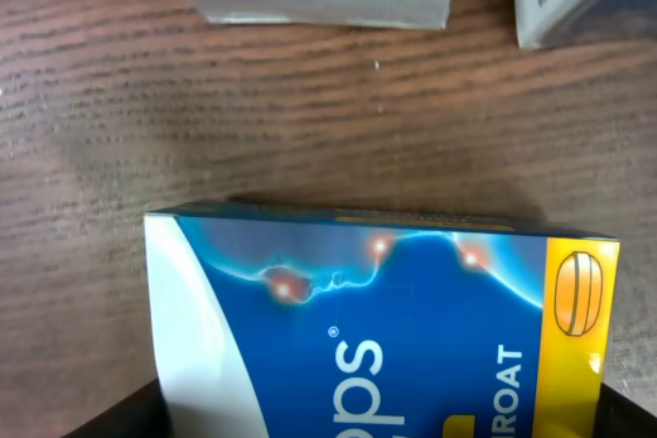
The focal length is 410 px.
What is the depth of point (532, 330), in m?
0.07
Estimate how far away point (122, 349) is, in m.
0.10
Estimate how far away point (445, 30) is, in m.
0.09
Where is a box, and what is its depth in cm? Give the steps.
Position in the image: (370, 332)
Edge pixels: (153, 328), (607, 328)
Span in the image = 607 - 153 = 454 px
Real span ~ 7.4 cm
Distance from the camera = focal length * real span / span in the image = 410 * 7.4 / 454 = 6.7 cm
